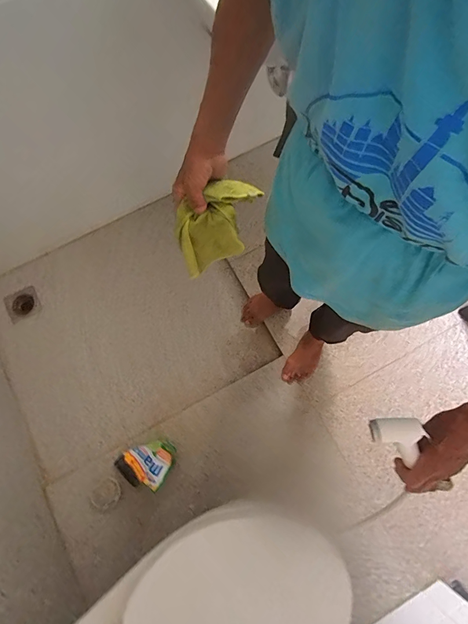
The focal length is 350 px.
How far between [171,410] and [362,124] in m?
1.090

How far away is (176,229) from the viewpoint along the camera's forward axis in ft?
1.908

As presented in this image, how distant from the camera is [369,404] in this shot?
118.0 cm

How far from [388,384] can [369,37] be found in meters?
1.171

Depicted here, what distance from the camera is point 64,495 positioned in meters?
1.112

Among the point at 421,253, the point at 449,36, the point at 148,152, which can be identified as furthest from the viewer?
the point at 148,152

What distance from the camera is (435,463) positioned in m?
0.480

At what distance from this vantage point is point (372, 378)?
3.947 ft

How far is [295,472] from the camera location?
3.676 ft

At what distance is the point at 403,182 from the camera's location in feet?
0.839

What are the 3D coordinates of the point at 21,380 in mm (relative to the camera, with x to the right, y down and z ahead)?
(-750, 242, 1234)

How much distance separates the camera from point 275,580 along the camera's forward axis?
2.341ft

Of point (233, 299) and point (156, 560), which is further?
point (233, 299)

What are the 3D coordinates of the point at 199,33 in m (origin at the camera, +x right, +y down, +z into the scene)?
(-0.079, -0.642, 0.807)

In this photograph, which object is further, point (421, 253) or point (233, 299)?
point (233, 299)

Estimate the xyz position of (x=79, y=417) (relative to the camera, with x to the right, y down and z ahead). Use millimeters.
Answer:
(-537, 366, 1213)

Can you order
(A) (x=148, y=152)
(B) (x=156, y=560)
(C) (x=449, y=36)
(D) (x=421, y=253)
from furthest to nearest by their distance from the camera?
1. (A) (x=148, y=152)
2. (B) (x=156, y=560)
3. (D) (x=421, y=253)
4. (C) (x=449, y=36)

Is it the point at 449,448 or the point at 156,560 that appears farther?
the point at 156,560

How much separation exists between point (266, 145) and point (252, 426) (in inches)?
44.56

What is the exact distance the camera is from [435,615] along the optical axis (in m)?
0.949

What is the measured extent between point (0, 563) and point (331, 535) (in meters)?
0.894

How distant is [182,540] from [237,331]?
695mm

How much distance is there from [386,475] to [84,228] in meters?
1.390
